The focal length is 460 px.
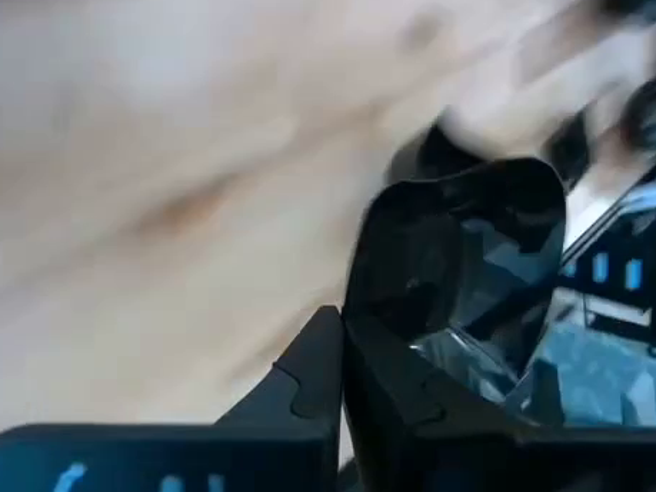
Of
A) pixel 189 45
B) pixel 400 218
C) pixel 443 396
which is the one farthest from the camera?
pixel 400 218

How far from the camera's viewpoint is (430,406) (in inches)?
2.47

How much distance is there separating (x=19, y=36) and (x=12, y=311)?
10.4cm

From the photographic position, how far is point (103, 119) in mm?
184

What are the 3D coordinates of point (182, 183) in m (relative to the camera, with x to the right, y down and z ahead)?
(-0.068, -0.029, 0.211)

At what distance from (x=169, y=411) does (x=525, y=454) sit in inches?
9.00

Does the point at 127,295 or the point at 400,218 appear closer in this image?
the point at 127,295

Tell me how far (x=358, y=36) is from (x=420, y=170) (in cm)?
9.0

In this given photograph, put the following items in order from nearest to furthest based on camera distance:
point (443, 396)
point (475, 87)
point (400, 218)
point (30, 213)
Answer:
point (443, 396) < point (30, 213) < point (400, 218) < point (475, 87)

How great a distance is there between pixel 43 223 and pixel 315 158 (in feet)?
0.454

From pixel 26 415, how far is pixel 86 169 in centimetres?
10.8

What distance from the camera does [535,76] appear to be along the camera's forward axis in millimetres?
380

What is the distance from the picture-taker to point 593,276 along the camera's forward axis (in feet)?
2.433

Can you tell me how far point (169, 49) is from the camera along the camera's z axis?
0.195 meters

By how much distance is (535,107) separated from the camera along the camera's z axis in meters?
0.391

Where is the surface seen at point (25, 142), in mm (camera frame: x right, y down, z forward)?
(-114, -39, 168)

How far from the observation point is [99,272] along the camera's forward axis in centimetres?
19.5

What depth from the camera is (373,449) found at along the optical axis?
76 millimetres

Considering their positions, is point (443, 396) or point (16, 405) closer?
point (443, 396)

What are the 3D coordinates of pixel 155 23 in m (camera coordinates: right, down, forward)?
(-0.072, -0.093, 0.189)

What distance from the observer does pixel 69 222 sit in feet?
0.603

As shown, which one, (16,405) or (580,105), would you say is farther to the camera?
(580,105)
